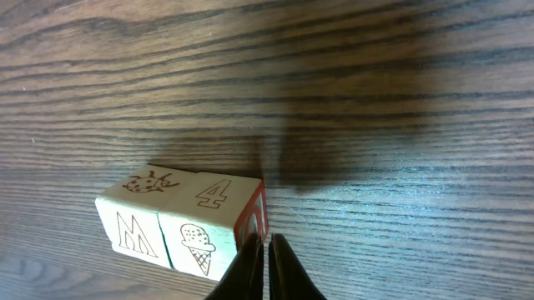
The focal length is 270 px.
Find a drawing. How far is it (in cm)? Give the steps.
Position in the image: (195, 241)
Endpoints: (184, 225), (210, 260)
Apparent size = √((210 - 184)² + (260 - 225)²) = 44 px
True size ≈ 1.5 cm
Distance from the camera = focal length · true size / apparent size = 270 · 1.5 / 44 = 9.2 cm
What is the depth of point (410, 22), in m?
0.07
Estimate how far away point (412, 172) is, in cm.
9.0
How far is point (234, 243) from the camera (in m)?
0.09
